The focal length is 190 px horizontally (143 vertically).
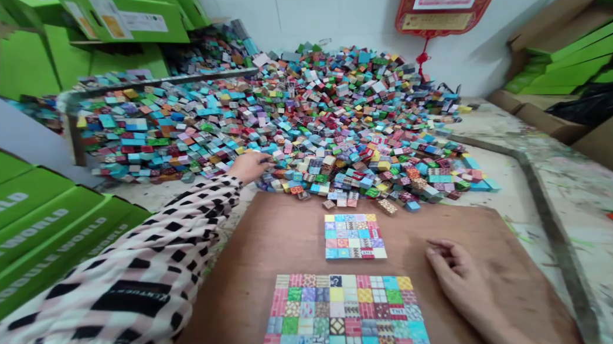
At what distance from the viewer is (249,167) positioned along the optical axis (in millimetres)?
376

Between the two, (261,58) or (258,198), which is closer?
(258,198)

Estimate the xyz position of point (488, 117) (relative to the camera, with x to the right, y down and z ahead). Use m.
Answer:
(0.765, -0.301, 0.718)

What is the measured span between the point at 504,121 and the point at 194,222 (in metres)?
1.09

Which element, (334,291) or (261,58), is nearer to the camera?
(334,291)

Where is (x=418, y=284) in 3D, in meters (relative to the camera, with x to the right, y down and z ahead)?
(0.176, 0.235, 0.290)

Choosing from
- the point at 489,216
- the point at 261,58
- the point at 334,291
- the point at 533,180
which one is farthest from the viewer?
the point at 261,58

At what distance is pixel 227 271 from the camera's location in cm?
33.4

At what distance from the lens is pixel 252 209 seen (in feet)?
1.42

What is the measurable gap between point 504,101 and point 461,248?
1.04 m

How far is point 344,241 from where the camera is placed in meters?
0.34

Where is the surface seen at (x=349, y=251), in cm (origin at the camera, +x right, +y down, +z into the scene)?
(7.4, 18.0, 32.0)

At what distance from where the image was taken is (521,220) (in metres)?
0.36

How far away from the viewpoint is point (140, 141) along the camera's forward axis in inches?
19.11

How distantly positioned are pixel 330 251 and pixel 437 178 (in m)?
0.29

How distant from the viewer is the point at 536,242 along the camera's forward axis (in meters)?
0.32

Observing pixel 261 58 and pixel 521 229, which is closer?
pixel 521 229

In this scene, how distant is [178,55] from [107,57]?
0.675ft

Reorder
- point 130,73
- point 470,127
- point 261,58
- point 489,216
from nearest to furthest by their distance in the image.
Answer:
1. point 489,216
2. point 130,73
3. point 470,127
4. point 261,58

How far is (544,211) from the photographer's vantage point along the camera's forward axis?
361mm

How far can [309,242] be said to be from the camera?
0.36 m

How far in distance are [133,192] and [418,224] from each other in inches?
27.78

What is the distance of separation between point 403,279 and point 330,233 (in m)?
0.14
